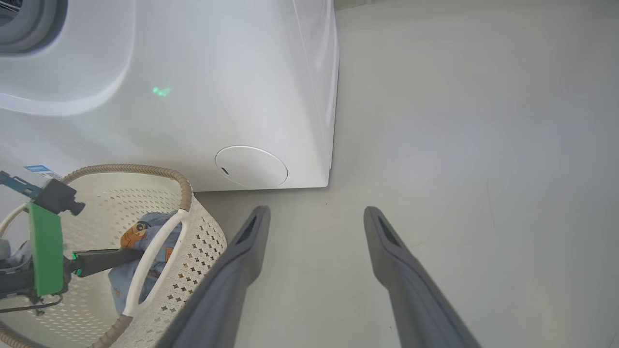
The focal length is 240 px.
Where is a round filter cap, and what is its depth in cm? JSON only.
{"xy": [252, 166], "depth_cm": 34.0}
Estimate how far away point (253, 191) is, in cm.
42.4
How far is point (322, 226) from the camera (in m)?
0.355
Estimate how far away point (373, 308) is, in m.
0.279
